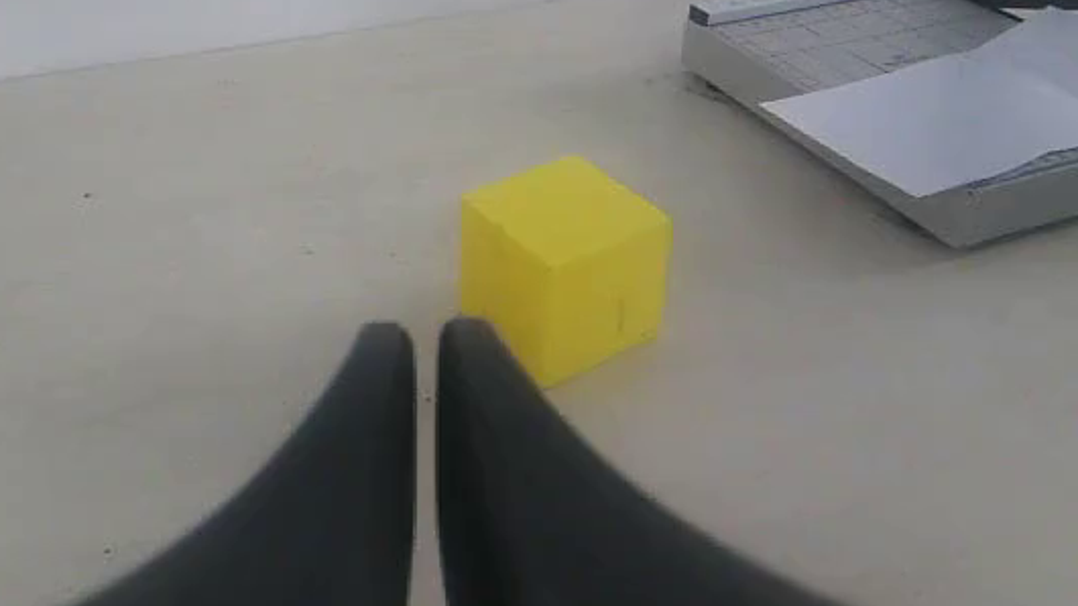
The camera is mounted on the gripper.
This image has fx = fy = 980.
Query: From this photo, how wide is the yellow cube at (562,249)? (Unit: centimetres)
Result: About 9.3 centimetres.
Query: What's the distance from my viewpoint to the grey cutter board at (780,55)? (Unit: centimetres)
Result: Its depth is about 56.5 centimetres.
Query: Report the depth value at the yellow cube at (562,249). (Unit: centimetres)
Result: The yellow cube at (562,249) sits about 36.8 centimetres away.
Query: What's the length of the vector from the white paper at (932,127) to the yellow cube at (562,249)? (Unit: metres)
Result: The distance is about 0.242 metres.
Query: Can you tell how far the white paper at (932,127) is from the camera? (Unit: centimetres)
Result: Its depth is about 49.1 centimetres.
